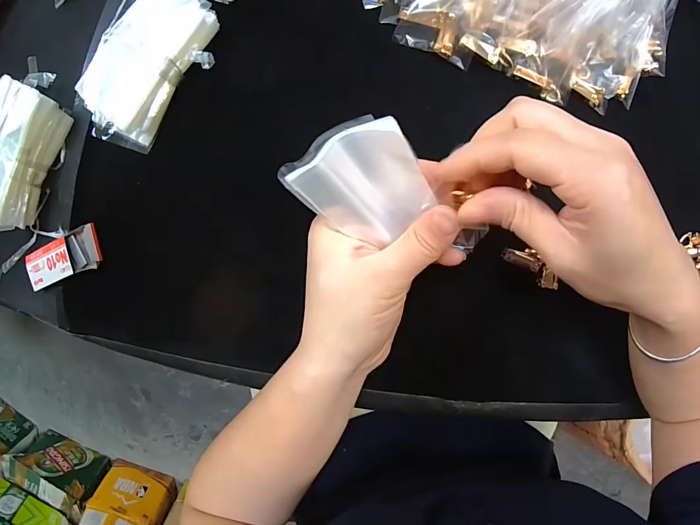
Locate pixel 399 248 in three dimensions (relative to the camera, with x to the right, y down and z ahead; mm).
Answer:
(26, -7, 206)

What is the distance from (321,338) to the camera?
21.6cm

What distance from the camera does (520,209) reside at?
17.0cm

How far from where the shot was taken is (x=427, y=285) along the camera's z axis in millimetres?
280

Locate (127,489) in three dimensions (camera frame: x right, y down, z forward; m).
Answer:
(-0.701, 0.655, 0.929)

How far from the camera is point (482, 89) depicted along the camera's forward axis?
0.871 ft

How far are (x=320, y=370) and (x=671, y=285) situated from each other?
18.6 centimetres

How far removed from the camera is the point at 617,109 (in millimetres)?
264

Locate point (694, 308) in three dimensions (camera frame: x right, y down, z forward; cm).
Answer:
(17.8, 2.6, 15.3)

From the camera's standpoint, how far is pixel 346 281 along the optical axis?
207 millimetres

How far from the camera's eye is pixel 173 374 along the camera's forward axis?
1017mm

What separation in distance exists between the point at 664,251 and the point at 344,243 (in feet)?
0.518

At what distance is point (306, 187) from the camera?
0.608 ft

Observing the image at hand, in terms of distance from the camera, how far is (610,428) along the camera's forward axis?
55.8 cm
